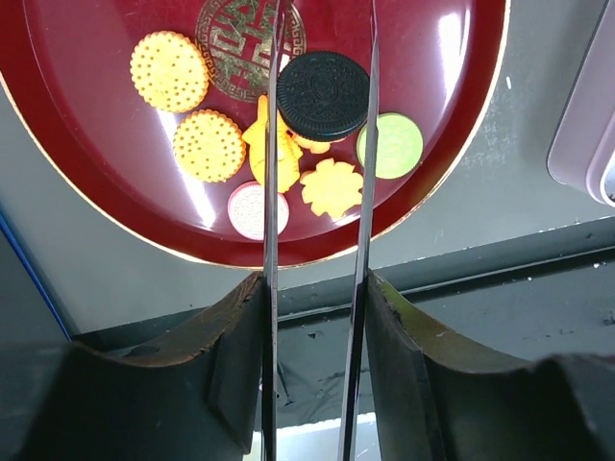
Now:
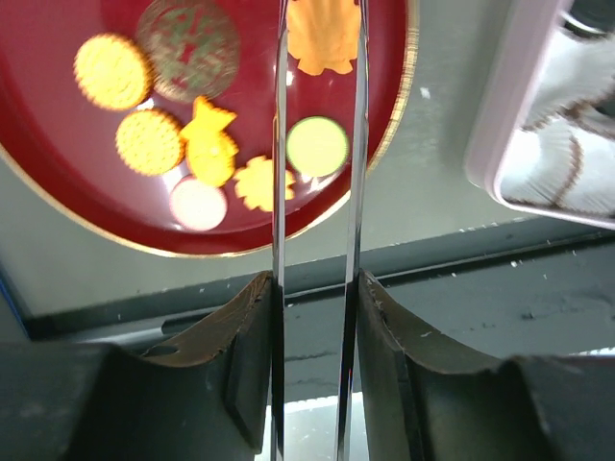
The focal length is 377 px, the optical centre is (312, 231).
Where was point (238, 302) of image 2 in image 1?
on the gripper
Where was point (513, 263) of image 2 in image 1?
[596, 265]
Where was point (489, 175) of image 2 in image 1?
[589, 171]
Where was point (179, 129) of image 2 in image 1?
[240, 132]
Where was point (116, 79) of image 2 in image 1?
[174, 79]
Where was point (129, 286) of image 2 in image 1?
[181, 300]
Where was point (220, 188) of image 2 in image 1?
[283, 194]
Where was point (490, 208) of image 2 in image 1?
[575, 207]
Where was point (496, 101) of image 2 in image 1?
[594, 88]
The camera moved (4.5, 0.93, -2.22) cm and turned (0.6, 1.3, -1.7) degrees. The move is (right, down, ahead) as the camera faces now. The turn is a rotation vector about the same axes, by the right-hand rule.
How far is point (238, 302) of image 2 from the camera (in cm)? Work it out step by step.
In image 1: it moves with the camera, so can't triangulate
Depth by eye ≈ 10.9 cm
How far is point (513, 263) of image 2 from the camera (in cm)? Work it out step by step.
In image 1: (596, 265)
Lens distortion: small
With the camera's turn undone = (596, 265) rotated by (-0.6, -1.3, 1.7) degrees = (582, 277)
Shift in x = 582 - 513 = 69 px
Pixels from centre = 582 - 312 = 270 px
Depth = (focal length × move right - pixels from centre × move ahead) / shift = (377 × 4.5 - 270 × (-2.22)) / 69 = (1696.5 - (-599.4)) / 69 = 2295.9 / 69 = 33.3 cm
